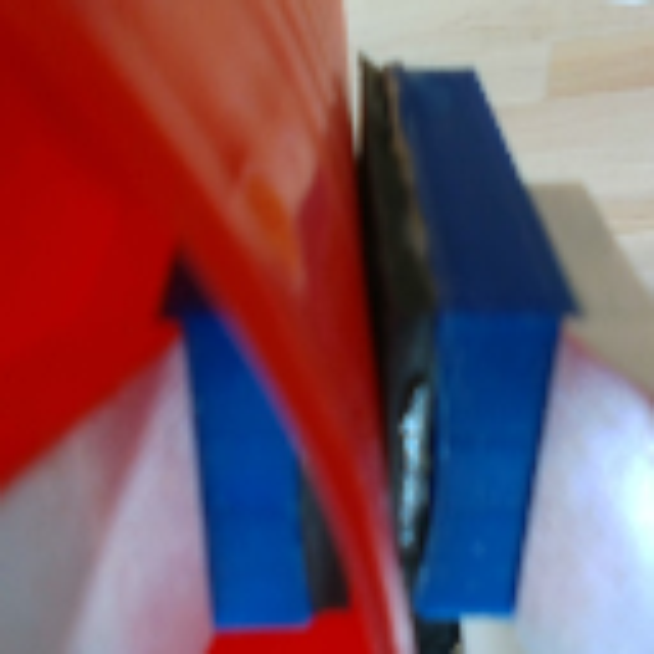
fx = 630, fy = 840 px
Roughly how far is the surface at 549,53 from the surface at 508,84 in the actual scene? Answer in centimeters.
2.8 cm.
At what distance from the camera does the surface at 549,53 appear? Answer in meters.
0.410 m.
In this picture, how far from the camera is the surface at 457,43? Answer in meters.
0.408 m.
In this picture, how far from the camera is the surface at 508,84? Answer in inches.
16.5 in.
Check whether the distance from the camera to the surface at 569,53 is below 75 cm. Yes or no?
Yes.
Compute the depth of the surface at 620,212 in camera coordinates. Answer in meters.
0.462 m.
